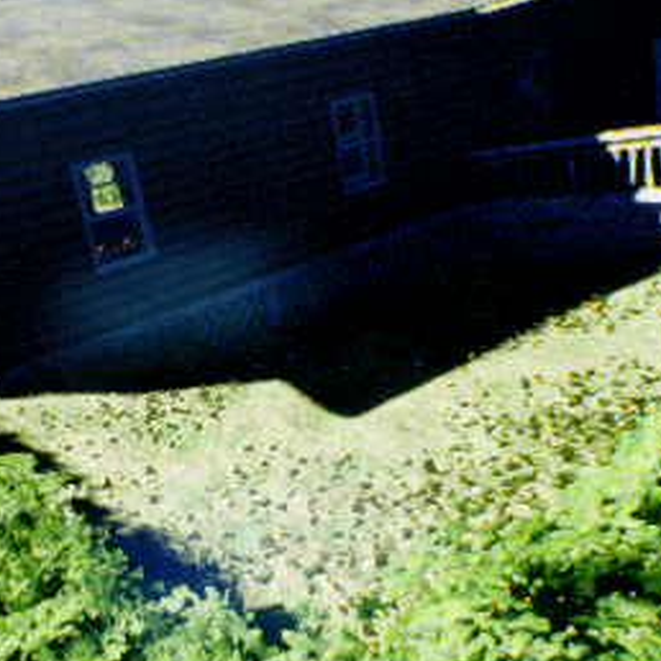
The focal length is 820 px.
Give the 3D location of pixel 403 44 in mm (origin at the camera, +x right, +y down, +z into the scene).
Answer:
(1147, -5061, 15646)

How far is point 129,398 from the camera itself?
35.5ft

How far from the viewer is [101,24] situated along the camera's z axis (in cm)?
1350

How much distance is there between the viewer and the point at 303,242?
14.5m

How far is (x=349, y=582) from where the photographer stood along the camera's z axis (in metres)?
6.54

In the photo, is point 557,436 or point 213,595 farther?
point 557,436

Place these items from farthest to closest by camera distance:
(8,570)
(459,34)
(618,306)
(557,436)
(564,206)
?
(459,34), (564,206), (618,306), (557,436), (8,570)

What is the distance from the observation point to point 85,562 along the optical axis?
4.09 m

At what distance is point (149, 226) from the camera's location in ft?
40.7

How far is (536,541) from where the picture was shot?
3191mm

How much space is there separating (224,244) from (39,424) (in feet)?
14.8

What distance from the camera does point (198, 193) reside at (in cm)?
1295

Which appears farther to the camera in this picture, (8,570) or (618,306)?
(618,306)

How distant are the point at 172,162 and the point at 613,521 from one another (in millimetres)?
10560

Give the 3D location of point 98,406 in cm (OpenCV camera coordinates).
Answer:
(-317, 102, 1068)

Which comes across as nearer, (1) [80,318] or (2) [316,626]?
(2) [316,626]

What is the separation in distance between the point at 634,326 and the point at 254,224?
5903mm

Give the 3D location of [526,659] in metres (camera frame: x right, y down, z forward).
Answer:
(0.54, 0.95, 2.38)

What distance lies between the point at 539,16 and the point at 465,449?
12.5m

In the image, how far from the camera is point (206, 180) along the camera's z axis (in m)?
13.0

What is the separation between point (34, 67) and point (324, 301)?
7206mm

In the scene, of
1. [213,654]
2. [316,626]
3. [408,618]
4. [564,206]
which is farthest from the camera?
[564,206]

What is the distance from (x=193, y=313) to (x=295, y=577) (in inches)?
279
